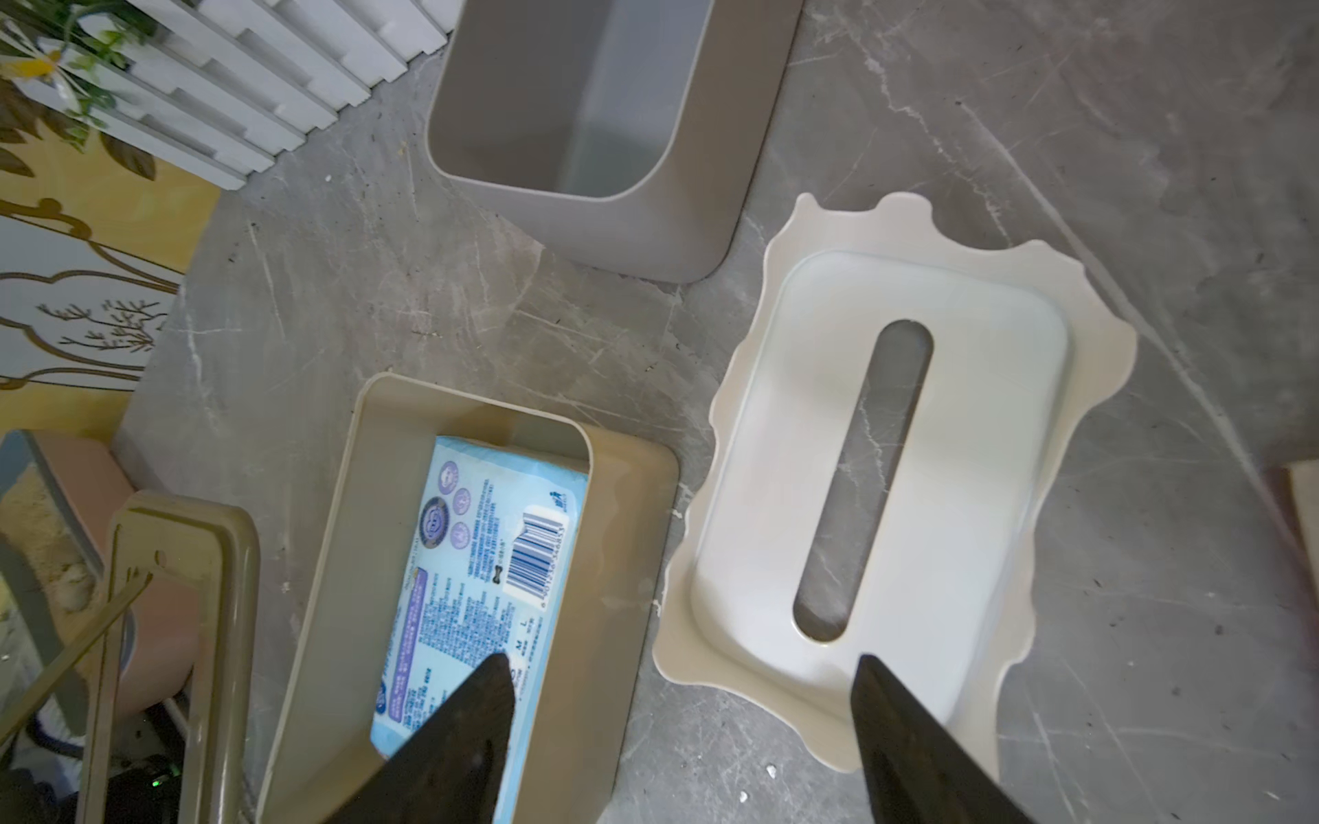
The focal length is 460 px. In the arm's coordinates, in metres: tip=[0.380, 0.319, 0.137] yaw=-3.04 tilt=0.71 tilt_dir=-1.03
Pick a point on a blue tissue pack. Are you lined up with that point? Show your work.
Blue tissue pack: at (501, 502)
Spot straight below the gripper: (771, 577)
Error right in the picture ≈ -0.115 m
Error up in the picture ≈ 0.032 m
Picture right, in the arm's axes = (cos(yaw), sin(yaw)) = (cos(-3.04), sin(-3.04)) = (-0.995, -0.101)
Picture up, in the arm's axes = (-sin(yaw), cos(yaw)) = (0.101, -0.995)
Move = error right · picture right + error up · picture up = -0.115 · (-0.995, -0.101) + 0.032 · (0.101, -0.995) = (0.118, -0.020) m
Target = tip + move = (0.380, 0.319) + (0.118, -0.020) = (0.498, 0.299) m
Distance to move = √(0.118² + (-0.020)²) = 0.120 m
Lined up (within 0.02 m)? 0.120 ≥ 0.02, so no
